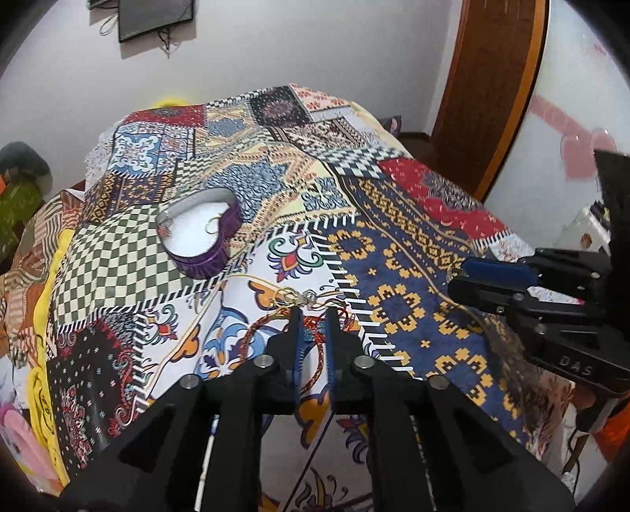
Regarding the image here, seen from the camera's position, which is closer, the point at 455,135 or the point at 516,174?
the point at 516,174

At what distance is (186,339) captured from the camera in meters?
0.18

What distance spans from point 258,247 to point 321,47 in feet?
4.96

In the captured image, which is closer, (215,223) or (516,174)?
(215,223)

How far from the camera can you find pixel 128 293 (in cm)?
20.7

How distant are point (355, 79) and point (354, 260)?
166.4 centimetres

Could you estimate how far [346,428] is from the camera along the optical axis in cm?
10.3

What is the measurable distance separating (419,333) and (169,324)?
8.39 inches

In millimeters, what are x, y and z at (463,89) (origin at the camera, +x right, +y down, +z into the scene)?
(1185, -1321, 1330)

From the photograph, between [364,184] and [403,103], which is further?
[403,103]

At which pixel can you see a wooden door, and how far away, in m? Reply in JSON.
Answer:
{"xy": [484, 91], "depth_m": 1.167}

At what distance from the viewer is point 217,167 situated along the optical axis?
1.120 ft

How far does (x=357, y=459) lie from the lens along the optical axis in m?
0.09

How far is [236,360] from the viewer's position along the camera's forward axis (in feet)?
0.46

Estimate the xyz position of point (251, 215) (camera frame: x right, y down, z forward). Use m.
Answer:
(-0.075, -0.044, 0.272)

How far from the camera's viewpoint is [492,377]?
104 mm

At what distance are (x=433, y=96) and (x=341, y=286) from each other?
2.29 metres

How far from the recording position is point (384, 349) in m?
0.14

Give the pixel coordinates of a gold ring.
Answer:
[212,226]

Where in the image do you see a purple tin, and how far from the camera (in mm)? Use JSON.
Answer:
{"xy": [205, 252], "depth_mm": 202}
